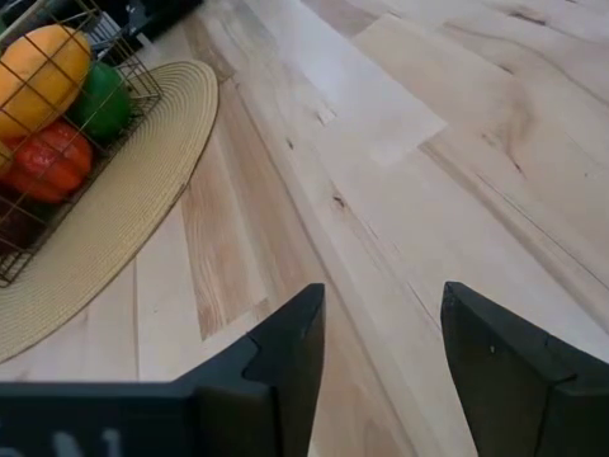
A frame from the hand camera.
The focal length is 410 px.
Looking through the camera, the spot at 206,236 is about 27.8cm away.
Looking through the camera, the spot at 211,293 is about 24.3cm away.
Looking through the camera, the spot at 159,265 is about 28.7cm away.
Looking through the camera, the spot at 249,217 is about 26.5cm away.
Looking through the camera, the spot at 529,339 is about 6.9cm away.
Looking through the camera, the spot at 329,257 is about 21.1cm away.
